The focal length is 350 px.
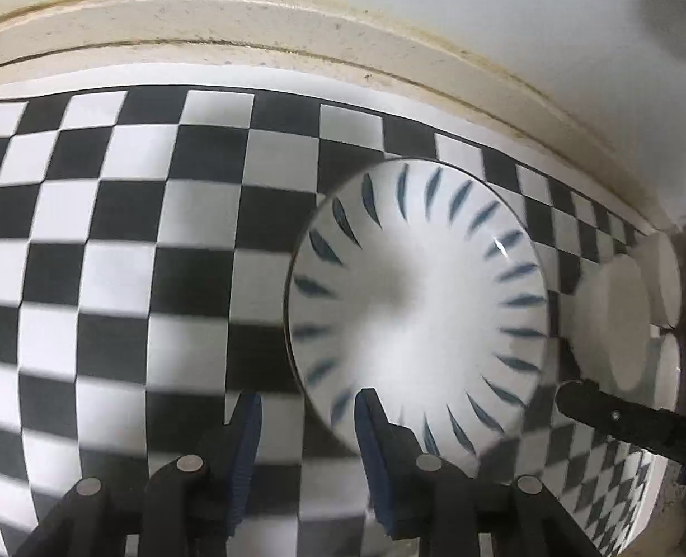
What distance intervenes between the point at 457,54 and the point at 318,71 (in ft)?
0.335

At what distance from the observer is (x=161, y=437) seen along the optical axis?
0.450 feet

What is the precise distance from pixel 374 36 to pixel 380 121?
65 millimetres

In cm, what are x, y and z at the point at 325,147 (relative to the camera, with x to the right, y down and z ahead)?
(-0.9, -7.6, 18.8)

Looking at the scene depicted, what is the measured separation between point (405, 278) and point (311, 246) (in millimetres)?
57

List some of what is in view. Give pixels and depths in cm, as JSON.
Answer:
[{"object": "cream wall ledge", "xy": [247, 23], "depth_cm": 17.4}, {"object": "black-and-white checkered mat", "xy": [107, 275], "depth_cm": 14.1}]

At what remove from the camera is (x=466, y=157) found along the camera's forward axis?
224 mm

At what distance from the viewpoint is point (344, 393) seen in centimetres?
16.4

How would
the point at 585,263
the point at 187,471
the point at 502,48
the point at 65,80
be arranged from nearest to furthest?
1. the point at 187,471
2. the point at 65,80
3. the point at 502,48
4. the point at 585,263

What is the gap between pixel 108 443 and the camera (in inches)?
4.98

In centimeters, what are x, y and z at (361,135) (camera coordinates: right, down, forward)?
(1.3, -8.7, 19.7)

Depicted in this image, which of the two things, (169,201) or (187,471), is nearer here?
(187,471)

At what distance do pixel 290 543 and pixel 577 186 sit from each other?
37.4cm

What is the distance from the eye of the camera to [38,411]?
0.115 m

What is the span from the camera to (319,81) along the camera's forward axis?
197 mm

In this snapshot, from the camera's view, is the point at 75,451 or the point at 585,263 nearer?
the point at 75,451

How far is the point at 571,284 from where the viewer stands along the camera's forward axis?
24.7cm

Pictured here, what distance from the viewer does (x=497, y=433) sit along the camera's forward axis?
182 millimetres
